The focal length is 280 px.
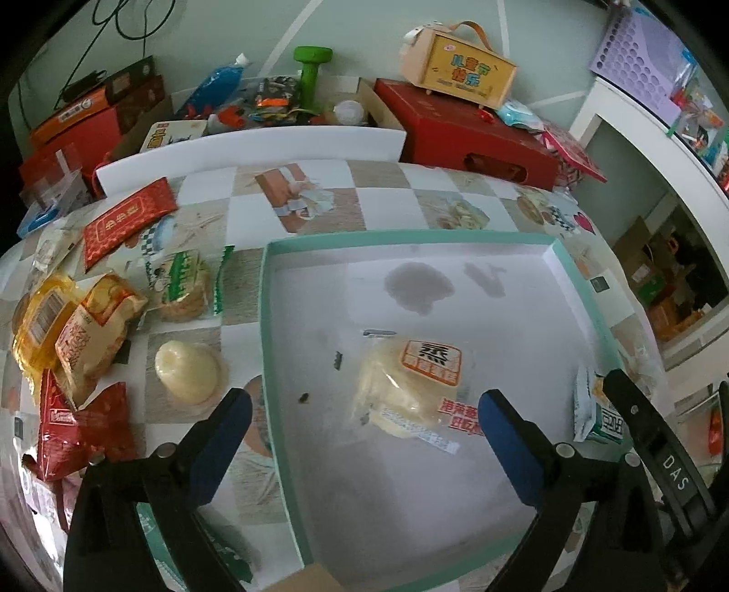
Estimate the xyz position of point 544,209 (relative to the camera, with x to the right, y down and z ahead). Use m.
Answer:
(0.254, -0.146, 0.315)

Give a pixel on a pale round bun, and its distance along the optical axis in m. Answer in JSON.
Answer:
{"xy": [189, 371], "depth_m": 0.128}

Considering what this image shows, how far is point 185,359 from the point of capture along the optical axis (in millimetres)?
127

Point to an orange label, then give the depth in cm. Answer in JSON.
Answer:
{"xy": [431, 363], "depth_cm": 12.6}

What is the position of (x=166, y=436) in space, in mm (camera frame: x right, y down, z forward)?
(-123, 77, 131)

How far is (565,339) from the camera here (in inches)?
8.34

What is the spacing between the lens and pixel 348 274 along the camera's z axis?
20.7cm

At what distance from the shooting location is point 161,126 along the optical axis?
10.67 inches

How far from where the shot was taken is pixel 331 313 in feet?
0.622

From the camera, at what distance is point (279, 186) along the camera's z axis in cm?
24.1

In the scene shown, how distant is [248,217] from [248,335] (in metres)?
0.111

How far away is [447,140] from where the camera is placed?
344 millimetres

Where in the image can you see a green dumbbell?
(312, 73)

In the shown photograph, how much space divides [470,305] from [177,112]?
606 mm

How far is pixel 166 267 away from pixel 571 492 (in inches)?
9.64

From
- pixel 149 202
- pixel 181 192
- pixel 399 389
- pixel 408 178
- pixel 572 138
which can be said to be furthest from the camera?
pixel 572 138

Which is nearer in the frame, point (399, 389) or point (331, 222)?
point (399, 389)

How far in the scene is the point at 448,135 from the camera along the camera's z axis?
33.8 centimetres

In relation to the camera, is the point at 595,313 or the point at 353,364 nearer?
the point at 353,364

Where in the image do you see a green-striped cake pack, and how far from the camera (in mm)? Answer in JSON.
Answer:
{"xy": [184, 284], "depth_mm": 160}

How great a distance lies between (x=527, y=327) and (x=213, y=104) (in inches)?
22.58

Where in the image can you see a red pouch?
(127, 221)
